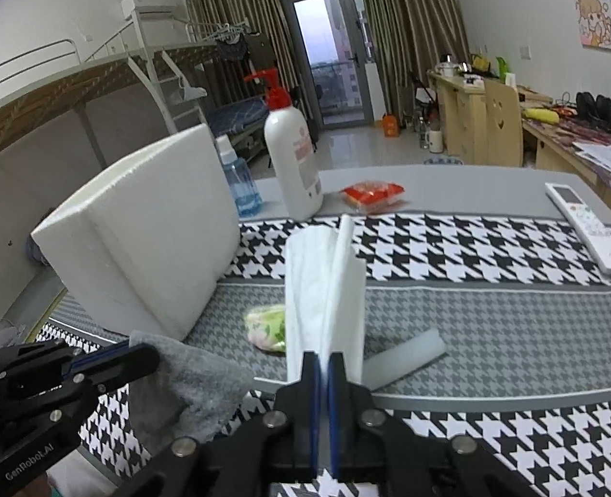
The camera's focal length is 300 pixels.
Along the viewing direction, how far away is the surface at column 535, row 200?
Answer:
From the lens, the surface at column 535, row 200 is about 0.307 m away.
Work out how far the surface at column 212, row 257 is from the camera's viewpoint.
Answer:
The camera sees the surface at column 212, row 257 at a depth of 0.305 m.
Find the depth of the surface at column 133, row 448.
Answer:
Relative to the camera, the surface at column 133, row 448 sits at a depth of 0.169 m.
How far is the surface at column 375, row 434 from me, looking through this camera?
Answer:
The range from the camera to the surface at column 375, row 434 is 0.065 m.
Using depth, how far is the surface at column 375, row 434 from the surface at column 535, row 200?
Answer:
The segment joining the surface at column 375, row 434 and the surface at column 535, row 200 has a length of 0.397 m.
In this picture, how far from the camera is the surface at column 317, row 378?
Answer:
The picture puts the surface at column 317, row 378 at a depth of 0.097 m.
